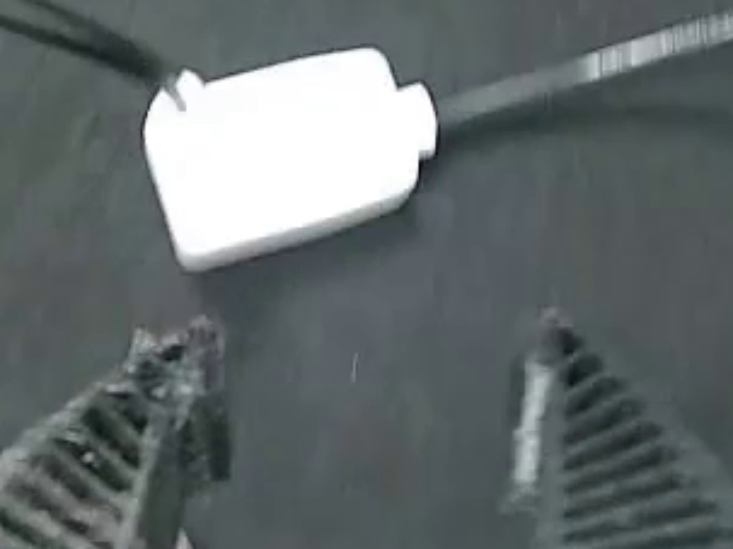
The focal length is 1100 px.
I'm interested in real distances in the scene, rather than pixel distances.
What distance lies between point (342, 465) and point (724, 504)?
12.4cm

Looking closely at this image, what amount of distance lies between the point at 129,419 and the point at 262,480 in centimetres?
10.1

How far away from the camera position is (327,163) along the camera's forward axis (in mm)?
204

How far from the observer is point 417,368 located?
0.22 m

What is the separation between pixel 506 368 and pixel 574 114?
56mm

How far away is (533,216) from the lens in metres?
0.23

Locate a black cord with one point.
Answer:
[543,83]

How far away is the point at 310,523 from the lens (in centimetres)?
21.2

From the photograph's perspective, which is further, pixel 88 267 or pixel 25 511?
pixel 88 267

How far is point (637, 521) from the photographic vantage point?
0.10 metres

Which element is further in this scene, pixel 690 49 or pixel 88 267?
pixel 690 49

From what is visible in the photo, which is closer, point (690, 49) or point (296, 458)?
point (296, 458)

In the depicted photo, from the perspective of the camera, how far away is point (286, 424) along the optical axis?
0.21 meters

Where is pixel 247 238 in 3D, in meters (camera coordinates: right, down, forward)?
(-0.022, -0.007, 0.205)

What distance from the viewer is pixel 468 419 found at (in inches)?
8.63

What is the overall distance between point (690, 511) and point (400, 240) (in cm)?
13.0

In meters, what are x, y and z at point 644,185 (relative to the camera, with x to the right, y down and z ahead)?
(0.058, -0.019, 0.232)

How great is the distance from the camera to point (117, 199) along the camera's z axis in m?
0.22
